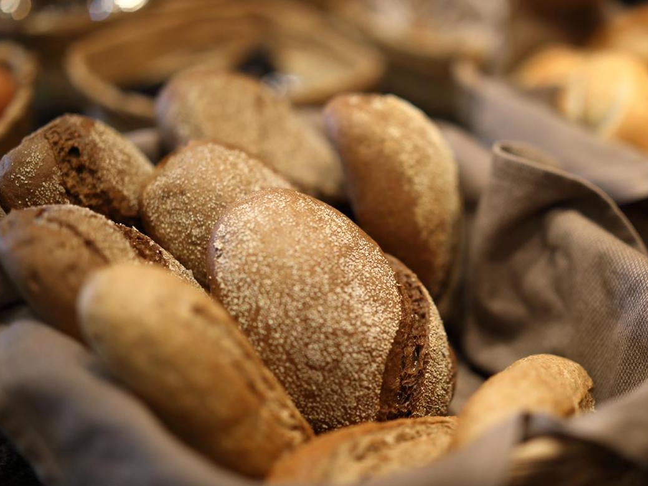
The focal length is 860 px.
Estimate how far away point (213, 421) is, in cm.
24.1
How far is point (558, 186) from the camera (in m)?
0.343
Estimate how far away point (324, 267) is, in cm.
28.5
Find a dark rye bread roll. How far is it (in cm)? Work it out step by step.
Location: (330, 313)
Edge pixels: (228, 210), (431, 413)
Size in the image = sqrt((431 - 228)^2 + (413 - 210)^2) = 287 px
Real size ≈ 9.5 cm
Depth = focal length * real size / size in the image = 860 * 9.5 / 287 = 28.5 cm
